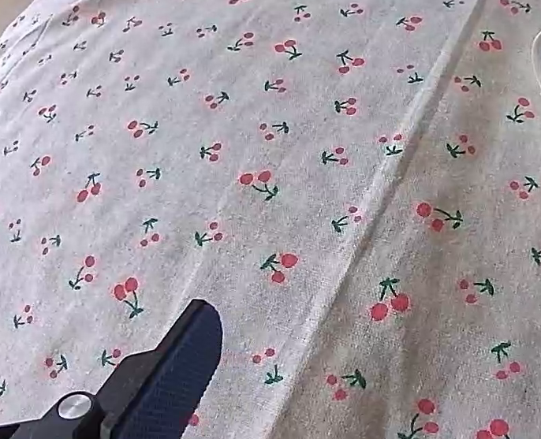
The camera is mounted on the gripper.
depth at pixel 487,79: 213 mm
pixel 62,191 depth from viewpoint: 239 mm
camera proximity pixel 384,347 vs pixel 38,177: Pixel 384,347
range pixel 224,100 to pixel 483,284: 152 mm
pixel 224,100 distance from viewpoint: 242 mm
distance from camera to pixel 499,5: 236 mm
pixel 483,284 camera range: 171 mm
